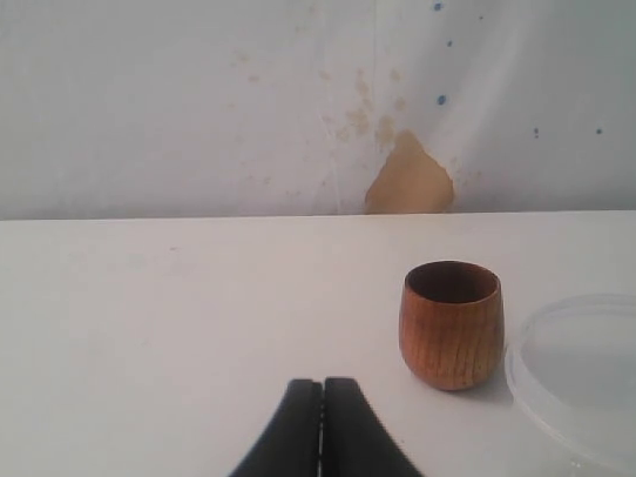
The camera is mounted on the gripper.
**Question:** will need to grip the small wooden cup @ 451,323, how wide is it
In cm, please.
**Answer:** About 7.1 cm.

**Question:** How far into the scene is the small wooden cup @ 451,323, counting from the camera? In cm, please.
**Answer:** About 38.1 cm.

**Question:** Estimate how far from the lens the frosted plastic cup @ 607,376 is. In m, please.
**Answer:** About 0.416 m.

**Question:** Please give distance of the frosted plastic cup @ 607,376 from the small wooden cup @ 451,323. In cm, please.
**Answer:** About 13.1 cm.

